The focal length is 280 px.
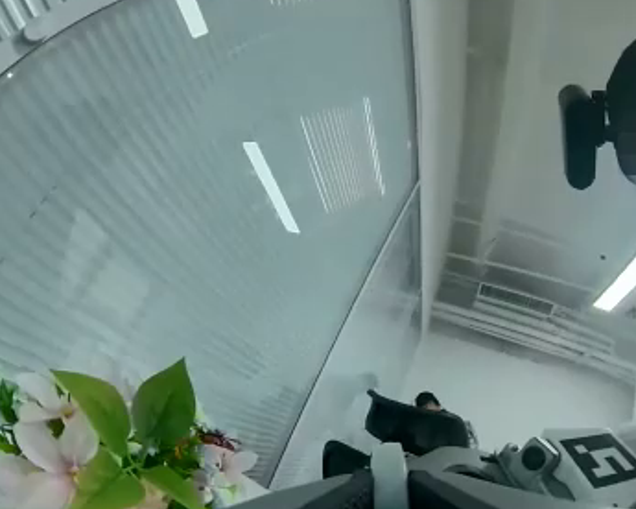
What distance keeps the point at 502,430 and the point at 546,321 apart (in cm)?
133.6

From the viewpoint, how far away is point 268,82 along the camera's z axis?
1.892 ft

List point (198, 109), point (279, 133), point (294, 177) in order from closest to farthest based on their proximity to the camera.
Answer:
1. point (198, 109)
2. point (279, 133)
3. point (294, 177)

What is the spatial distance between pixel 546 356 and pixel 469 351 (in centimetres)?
100.7

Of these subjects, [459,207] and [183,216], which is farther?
[459,207]

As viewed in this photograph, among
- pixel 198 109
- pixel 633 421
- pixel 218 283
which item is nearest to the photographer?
pixel 198 109

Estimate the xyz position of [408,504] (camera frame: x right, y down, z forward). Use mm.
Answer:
(30, 91, 72)

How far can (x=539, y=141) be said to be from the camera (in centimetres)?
180.2

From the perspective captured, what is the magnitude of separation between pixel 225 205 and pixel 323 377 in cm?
73.6

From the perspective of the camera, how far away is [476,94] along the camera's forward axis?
198.9 centimetres

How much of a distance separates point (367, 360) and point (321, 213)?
95.6cm

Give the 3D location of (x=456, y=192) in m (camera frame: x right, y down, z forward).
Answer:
(1.371, -0.691, 2.678)

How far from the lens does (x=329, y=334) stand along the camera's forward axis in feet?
3.319

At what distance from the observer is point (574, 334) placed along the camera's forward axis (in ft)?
7.168

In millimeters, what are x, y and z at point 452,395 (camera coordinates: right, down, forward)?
(1454, 1517, 2525)

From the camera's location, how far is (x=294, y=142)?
26.95 inches

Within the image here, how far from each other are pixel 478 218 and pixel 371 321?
2049 mm

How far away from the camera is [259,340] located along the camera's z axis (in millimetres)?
696

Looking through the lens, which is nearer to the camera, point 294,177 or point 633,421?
point 294,177

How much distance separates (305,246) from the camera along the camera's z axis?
802 mm

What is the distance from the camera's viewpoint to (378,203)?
1.172 metres

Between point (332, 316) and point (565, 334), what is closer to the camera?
point (332, 316)

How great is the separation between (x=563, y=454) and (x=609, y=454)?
3.8 cm
